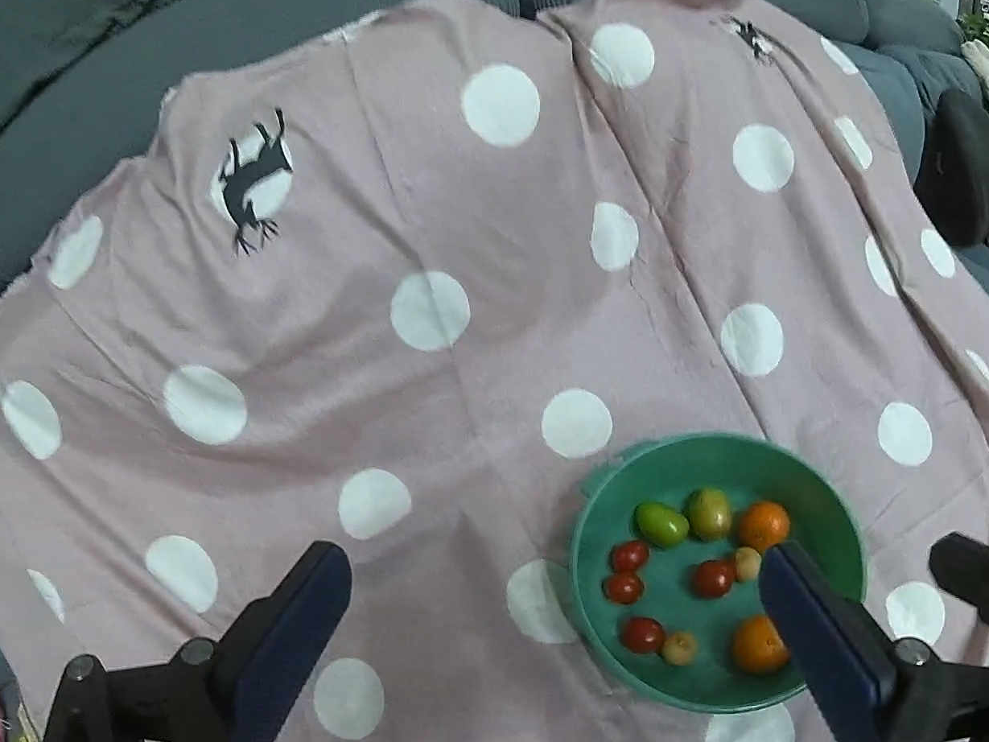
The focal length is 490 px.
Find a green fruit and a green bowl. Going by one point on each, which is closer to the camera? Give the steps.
Green fruit: at (660, 523), depth ≈ 37.3 cm
Green bowl: at (834, 517), depth ≈ 31.8 cm
Depths: 31.8 < 37.3
Answer: green bowl
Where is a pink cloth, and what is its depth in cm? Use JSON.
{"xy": [429, 218], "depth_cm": 34.6}
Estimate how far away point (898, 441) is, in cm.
41.5
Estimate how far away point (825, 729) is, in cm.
26.9
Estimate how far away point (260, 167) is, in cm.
28.4
